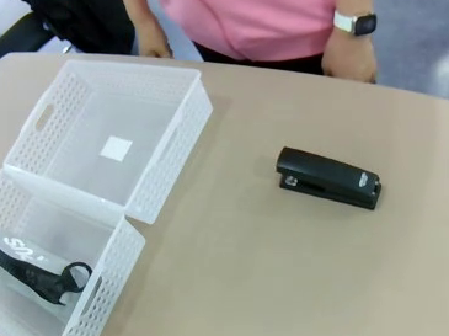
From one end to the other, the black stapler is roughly 11.6 centimetres.
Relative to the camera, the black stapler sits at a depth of 47.6 centimetres.
